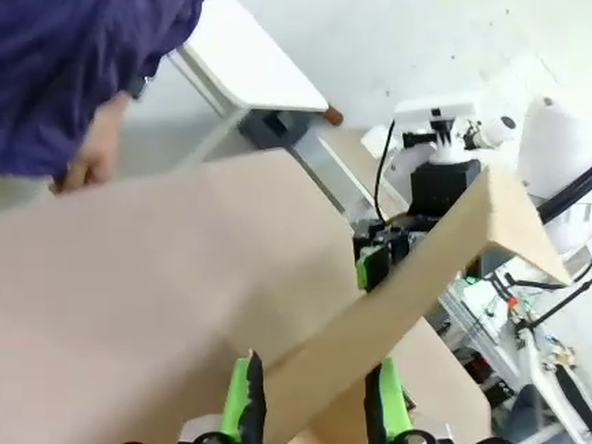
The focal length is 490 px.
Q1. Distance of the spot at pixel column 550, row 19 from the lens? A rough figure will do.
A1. 2.63 metres

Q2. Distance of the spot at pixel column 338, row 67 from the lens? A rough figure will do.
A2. 3.06 metres

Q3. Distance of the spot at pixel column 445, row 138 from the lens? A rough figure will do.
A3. 0.43 metres

